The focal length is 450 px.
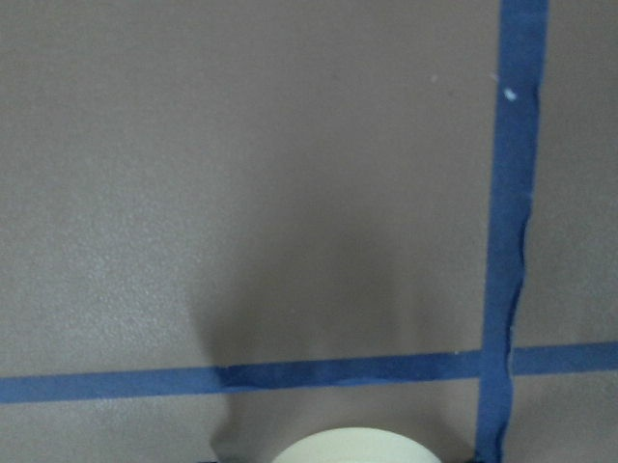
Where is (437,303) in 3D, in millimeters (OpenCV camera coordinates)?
(38, 21, 134)

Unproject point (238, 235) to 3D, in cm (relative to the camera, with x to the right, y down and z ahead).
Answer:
(-2.0, 0.0, 12.8)

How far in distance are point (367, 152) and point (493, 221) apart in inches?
1.62

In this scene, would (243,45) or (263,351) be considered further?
(263,351)

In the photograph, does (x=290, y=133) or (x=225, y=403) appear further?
(x=225, y=403)

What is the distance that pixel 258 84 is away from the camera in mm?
113

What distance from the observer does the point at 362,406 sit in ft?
0.481

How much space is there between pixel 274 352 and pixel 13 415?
9.4 centimetres

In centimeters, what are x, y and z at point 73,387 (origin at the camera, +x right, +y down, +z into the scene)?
(-7.8, 5.1, 14.8)

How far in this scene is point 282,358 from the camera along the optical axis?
14.2 cm

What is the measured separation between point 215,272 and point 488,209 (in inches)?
3.13

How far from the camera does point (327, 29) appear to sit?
0.108 m

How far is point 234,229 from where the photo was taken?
5.00 inches

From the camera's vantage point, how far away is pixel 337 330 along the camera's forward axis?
0.453ft

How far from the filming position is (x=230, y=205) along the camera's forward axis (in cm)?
12.5

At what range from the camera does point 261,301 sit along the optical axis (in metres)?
0.135

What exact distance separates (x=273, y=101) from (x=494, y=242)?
73 mm

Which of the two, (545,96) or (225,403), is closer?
(545,96)

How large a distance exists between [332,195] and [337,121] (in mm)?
20

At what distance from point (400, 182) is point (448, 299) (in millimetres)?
40

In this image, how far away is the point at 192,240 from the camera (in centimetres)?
12.9
